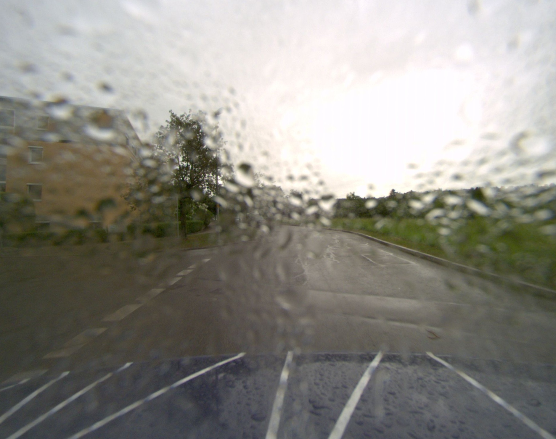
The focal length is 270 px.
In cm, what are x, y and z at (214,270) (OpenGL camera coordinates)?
(-187, -155, -830)

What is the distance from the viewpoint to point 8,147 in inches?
785

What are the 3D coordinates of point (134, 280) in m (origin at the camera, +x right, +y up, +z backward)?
(-3.81, -1.63, -7.47)

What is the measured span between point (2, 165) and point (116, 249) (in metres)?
14.6

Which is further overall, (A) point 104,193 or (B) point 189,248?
(A) point 104,193

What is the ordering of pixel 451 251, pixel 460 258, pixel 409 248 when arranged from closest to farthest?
1. pixel 460 258
2. pixel 451 251
3. pixel 409 248

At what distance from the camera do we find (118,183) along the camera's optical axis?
71.5 feet

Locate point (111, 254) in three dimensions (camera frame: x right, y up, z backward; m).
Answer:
(-7.82, -1.63, -13.23)

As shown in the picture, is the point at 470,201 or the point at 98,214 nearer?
the point at 98,214

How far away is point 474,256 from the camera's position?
7.24m

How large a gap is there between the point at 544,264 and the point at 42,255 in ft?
60.6

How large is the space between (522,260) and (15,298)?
11634 millimetres

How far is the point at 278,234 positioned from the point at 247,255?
41.1 ft

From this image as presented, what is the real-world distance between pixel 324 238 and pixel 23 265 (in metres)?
13.2

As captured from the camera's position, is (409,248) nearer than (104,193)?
Yes

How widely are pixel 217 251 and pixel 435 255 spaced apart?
383 inches

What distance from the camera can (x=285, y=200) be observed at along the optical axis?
61832 mm

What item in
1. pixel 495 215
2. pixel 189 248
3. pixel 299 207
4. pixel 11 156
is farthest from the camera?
pixel 495 215

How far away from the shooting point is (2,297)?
618 cm

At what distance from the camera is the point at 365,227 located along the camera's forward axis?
21.3 meters

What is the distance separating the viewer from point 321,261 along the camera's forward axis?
8.54 meters

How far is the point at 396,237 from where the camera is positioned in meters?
14.3

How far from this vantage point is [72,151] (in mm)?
21012
